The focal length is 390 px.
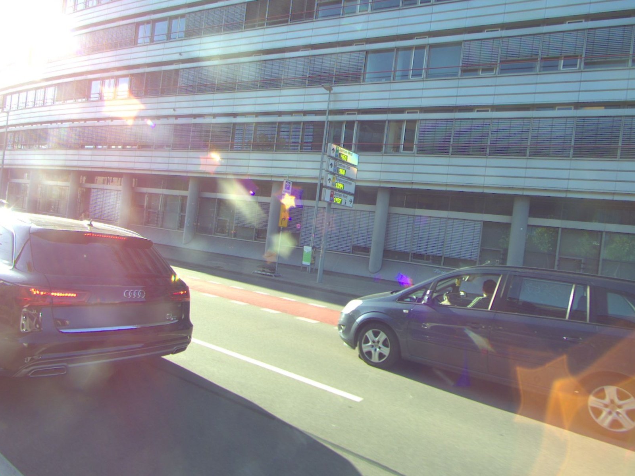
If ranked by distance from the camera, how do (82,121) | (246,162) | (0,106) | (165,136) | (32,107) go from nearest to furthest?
(246,162), (165,136), (82,121), (32,107), (0,106)

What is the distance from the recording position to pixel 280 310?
9.04 m

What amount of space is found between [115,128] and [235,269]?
15757mm

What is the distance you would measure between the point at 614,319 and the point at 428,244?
1416 cm

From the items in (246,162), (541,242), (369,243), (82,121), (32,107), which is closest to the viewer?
(541,242)

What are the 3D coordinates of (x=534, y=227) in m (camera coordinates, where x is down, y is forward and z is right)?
(-0.42, 16.32, 9.18)

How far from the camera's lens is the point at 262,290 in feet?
40.4

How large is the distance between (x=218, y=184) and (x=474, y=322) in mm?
21264

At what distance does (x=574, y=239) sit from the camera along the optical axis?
623 inches

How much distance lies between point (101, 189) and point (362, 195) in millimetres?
20007

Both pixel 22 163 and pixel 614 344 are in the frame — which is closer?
pixel 614 344

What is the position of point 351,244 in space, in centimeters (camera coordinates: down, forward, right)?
(34, 1973, 175)

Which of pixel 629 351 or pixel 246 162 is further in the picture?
pixel 246 162

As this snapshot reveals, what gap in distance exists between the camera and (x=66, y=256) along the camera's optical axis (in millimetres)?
3194

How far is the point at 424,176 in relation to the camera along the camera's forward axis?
676 inches

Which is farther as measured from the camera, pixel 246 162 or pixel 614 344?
pixel 246 162

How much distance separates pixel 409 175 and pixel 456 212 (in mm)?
2683

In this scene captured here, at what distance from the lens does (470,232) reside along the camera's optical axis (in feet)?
56.8

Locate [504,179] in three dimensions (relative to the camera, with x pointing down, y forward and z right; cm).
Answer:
(-228, 1576, 761)

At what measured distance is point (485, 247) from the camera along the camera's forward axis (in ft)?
56.1

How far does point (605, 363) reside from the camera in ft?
13.0

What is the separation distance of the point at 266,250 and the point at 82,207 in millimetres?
17688

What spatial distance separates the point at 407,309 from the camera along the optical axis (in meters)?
5.24
